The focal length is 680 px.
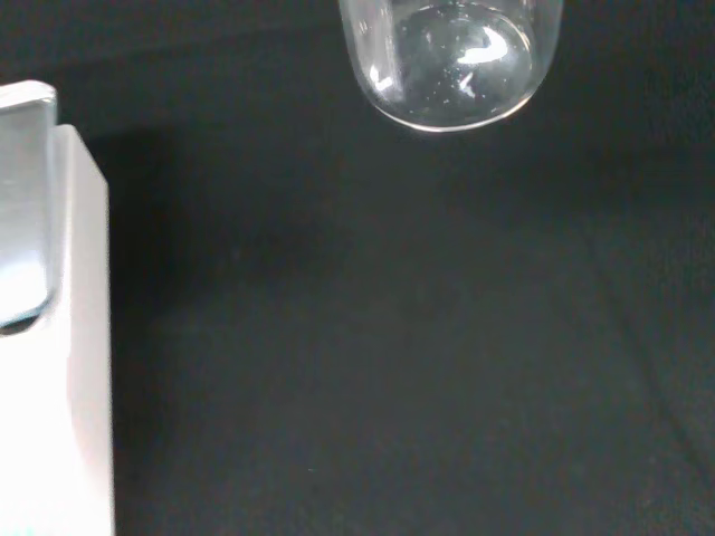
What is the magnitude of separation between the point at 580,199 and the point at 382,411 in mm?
159

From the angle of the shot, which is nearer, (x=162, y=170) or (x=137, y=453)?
(x=137, y=453)

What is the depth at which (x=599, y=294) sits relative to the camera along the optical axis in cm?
34.1

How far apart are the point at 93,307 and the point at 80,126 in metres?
0.161

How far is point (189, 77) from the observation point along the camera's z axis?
447mm

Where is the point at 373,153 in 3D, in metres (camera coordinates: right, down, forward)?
(0.008, -0.068, 0.399)

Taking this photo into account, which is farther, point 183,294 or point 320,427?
point 183,294

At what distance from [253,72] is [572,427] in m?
0.293

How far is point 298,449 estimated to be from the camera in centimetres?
31.4

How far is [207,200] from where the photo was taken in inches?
15.50

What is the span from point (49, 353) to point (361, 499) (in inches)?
5.74

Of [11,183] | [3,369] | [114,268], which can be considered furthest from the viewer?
[114,268]

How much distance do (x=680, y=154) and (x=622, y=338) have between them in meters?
0.122

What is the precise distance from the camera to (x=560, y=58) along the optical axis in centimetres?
42.8

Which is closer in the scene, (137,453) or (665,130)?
(137,453)

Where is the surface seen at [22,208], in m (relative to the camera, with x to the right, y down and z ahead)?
(-0.158, -0.028, 0.321)

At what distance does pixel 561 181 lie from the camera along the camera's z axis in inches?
14.83

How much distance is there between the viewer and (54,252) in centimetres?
30.3

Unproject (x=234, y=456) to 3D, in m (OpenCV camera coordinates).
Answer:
(-0.058, 0.086, 0.314)

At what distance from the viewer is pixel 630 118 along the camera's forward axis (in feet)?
1.302

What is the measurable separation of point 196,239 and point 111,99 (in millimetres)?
132

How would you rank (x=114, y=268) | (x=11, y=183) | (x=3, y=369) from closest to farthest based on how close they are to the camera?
1. (x=3, y=369)
2. (x=11, y=183)
3. (x=114, y=268)

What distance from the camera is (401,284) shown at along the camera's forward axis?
13.87 inches
